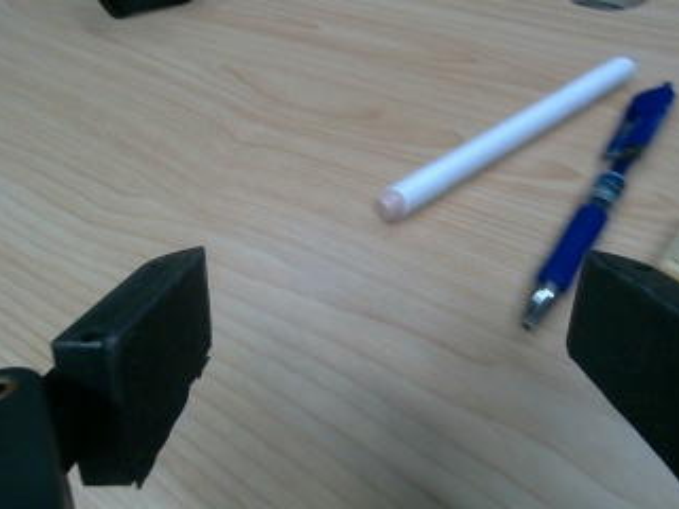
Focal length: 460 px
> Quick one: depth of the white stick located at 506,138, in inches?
Roughly 7.5 in from the viewpoint.
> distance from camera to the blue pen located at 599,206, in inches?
It's 6.5 in away.
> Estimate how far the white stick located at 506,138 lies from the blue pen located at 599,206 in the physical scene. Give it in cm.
Straight line: 4.7 cm.
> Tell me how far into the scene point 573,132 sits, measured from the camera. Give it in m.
It's 0.202 m away.
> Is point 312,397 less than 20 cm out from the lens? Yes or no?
yes
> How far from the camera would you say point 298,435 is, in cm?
Approximately 13.5 cm.
